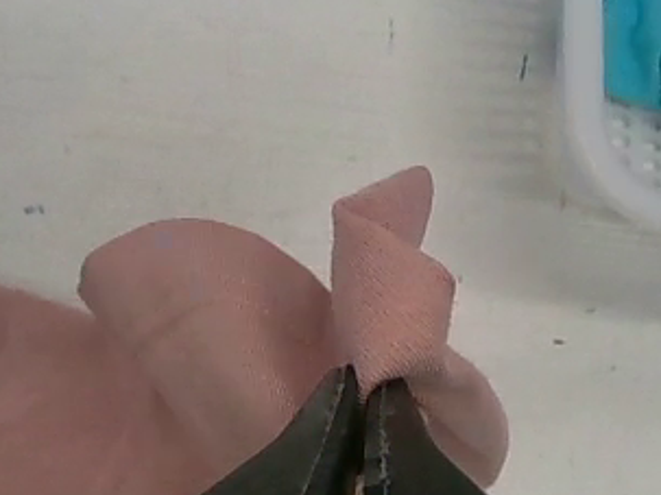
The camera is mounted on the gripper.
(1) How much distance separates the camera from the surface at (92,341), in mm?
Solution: 316 mm
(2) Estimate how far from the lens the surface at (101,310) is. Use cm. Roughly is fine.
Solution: 24 cm
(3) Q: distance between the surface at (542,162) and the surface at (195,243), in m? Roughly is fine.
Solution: 0.20 m
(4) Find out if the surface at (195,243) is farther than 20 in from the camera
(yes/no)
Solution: no
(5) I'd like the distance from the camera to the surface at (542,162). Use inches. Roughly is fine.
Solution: 15 in
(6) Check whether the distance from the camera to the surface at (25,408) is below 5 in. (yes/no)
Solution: no
